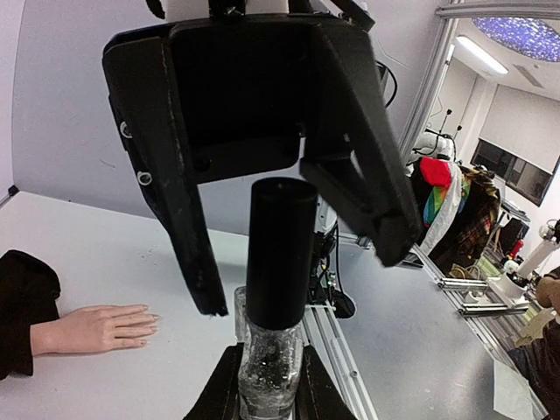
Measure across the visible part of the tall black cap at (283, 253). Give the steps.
True size ≈ 1.4 cm
Edges: (249, 251), (311, 255)
Apparent size = sqrt((311 - 249)^2 + (255 - 251)^2) = 62 px
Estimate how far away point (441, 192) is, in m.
1.32
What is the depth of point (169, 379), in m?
0.36
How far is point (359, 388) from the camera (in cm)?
41.7
